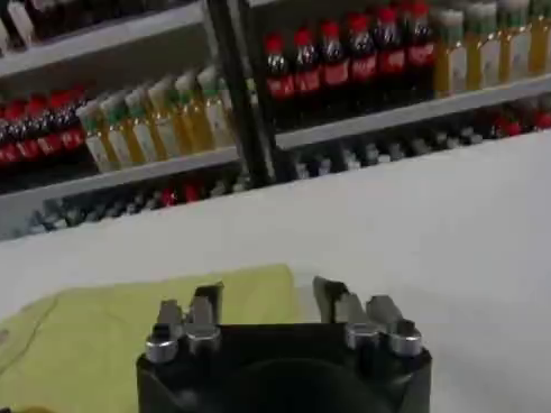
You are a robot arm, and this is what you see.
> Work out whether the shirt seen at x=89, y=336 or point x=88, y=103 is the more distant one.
Point x=88, y=103.
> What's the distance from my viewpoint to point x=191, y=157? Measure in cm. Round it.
102cm, roughly.
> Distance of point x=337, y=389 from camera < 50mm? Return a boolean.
False
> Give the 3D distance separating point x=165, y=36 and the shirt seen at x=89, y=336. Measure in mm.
Around 1103mm.
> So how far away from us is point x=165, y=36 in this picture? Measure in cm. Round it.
That's 118cm.
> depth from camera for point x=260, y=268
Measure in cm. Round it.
36cm.
